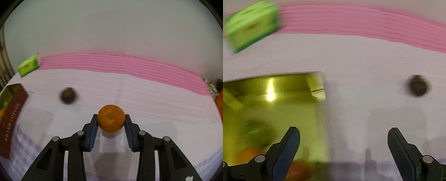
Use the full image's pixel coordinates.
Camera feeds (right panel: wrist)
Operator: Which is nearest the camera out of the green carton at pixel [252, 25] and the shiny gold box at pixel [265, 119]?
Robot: the shiny gold box
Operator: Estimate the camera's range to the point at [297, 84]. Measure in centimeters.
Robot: 20.9 centimeters
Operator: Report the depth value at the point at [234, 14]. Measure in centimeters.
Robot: 26.3 centimeters
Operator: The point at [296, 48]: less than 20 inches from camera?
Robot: yes
